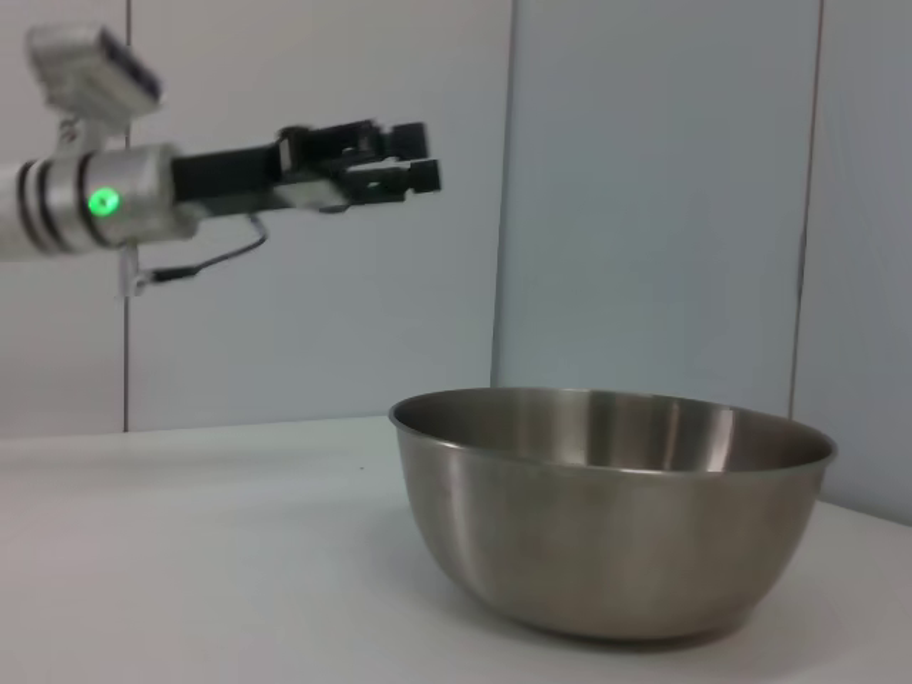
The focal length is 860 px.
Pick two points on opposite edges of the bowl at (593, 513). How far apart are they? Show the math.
Real size ≈ 17.8 cm
Opposite edges: (409, 498), (802, 531)
Size in pixels = √((802 − 409)² + (531 − 498)²) = 394 px
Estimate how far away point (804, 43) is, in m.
0.684
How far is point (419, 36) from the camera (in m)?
0.925
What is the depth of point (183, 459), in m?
0.718
